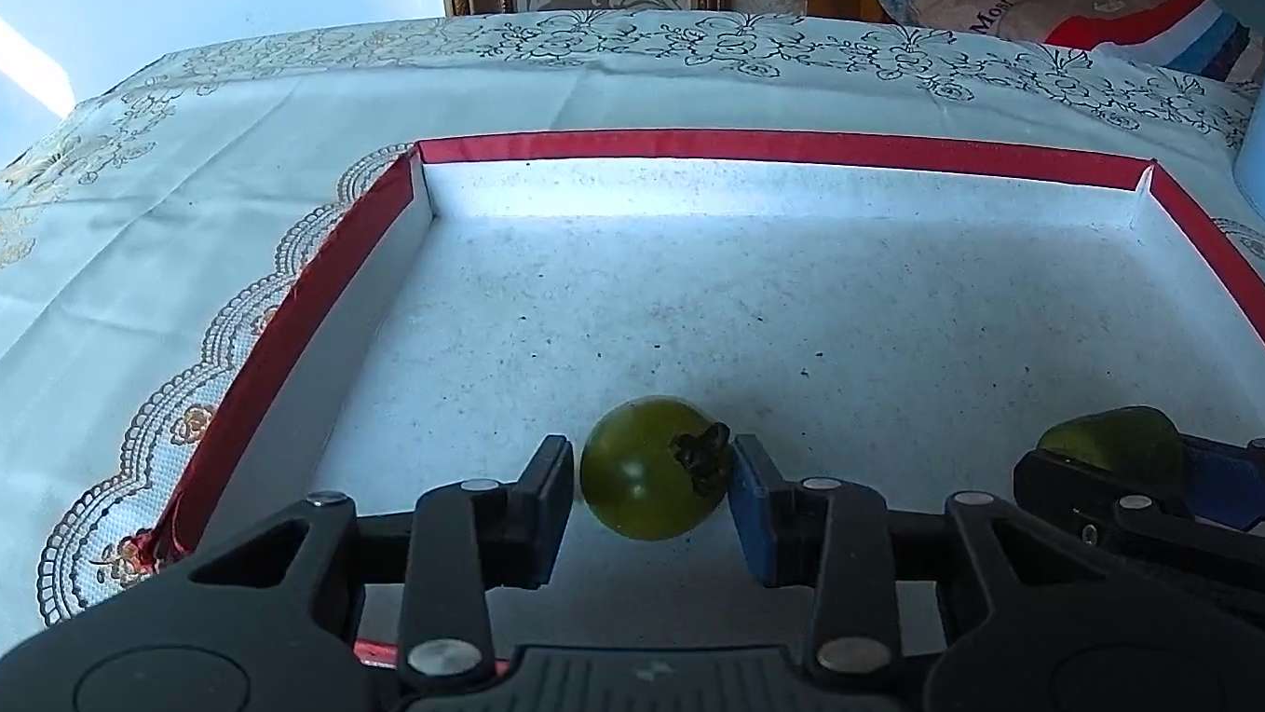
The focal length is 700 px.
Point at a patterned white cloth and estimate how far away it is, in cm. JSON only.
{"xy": [91, 306], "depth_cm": 24.0}
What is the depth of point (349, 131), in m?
0.357
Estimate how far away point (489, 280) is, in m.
0.244
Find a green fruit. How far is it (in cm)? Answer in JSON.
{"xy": [656, 461], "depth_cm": 13.7}
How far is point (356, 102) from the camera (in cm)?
39.5
